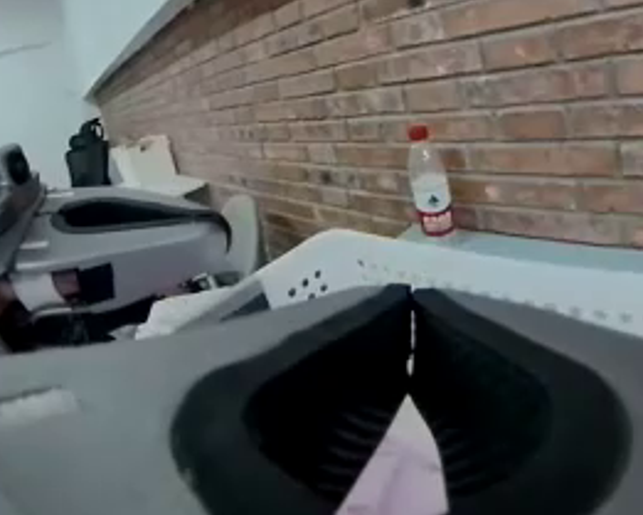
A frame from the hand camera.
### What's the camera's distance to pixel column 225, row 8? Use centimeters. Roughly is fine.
Around 93 cm.

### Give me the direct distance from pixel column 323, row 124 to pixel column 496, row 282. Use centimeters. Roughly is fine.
Looks like 69 cm.

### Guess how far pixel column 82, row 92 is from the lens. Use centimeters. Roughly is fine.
Looks like 302 cm.

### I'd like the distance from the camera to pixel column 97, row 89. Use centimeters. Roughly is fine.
It's roughly 283 cm from the lens.

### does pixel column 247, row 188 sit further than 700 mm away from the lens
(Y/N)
Y.

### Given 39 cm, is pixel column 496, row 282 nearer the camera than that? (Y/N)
Y.

